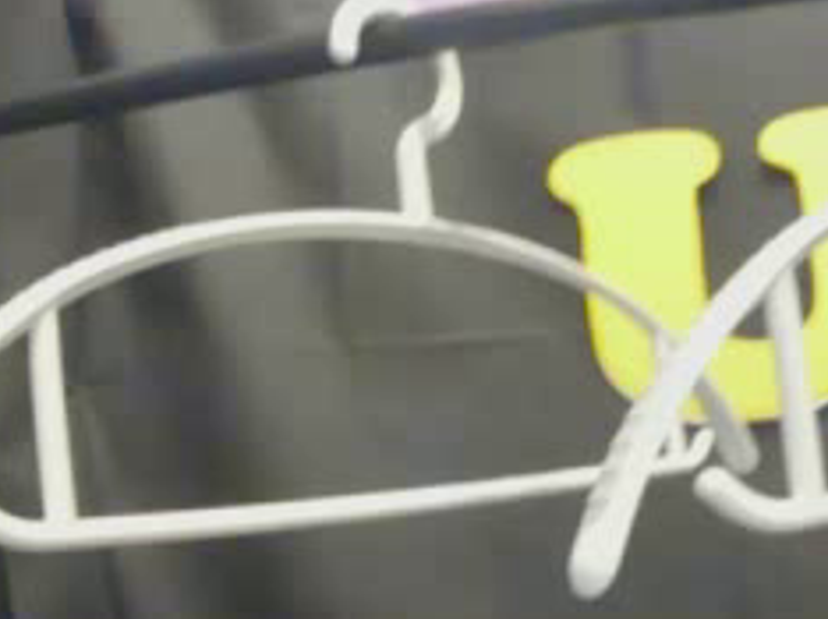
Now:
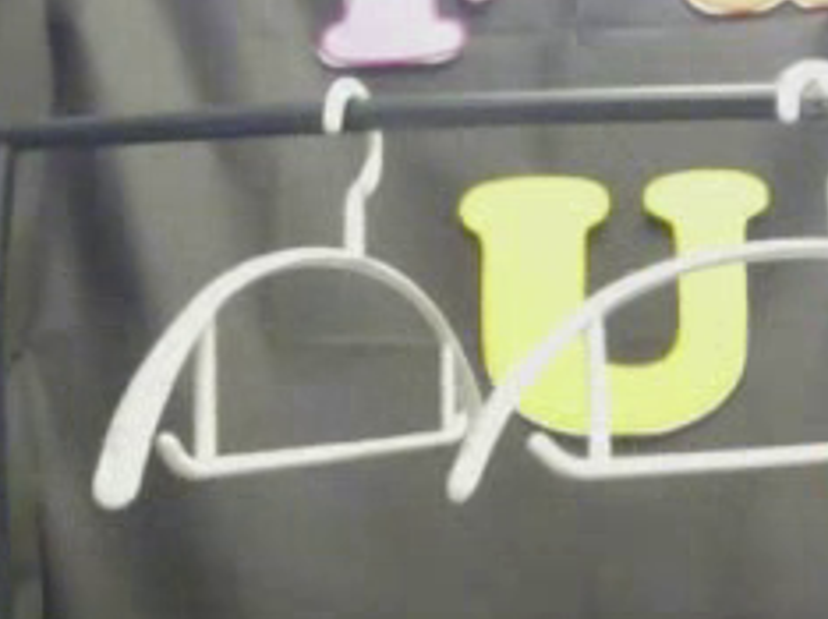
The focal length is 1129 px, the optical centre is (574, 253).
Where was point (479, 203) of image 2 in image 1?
[571, 168]
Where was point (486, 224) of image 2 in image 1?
[581, 192]
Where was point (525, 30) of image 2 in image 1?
out of view
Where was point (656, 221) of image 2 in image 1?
[775, 170]
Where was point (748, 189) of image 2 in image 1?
out of view
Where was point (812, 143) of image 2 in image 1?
out of view
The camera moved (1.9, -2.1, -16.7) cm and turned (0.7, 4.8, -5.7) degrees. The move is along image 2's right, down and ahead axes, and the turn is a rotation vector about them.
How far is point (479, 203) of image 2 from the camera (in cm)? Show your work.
In image 1: (571, 168)
Lens distortion: too large to triangulate
Depth ≈ 130.5 cm
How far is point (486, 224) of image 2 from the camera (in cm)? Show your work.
In image 1: (581, 192)
Lens distortion: too large to triangulate
Depth ≈ 129.6 cm
